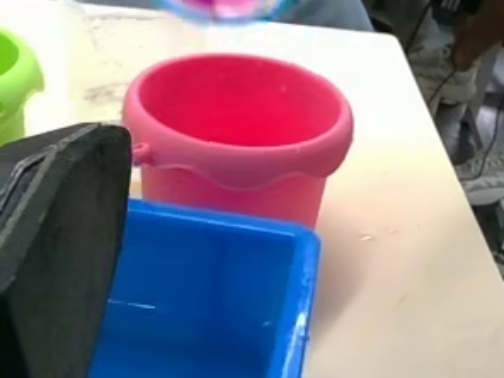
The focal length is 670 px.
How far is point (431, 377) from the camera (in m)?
0.323
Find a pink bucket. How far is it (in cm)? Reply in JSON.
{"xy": [237, 131], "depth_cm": 38.0}
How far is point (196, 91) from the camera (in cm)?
36.6
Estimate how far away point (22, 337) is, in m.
0.060
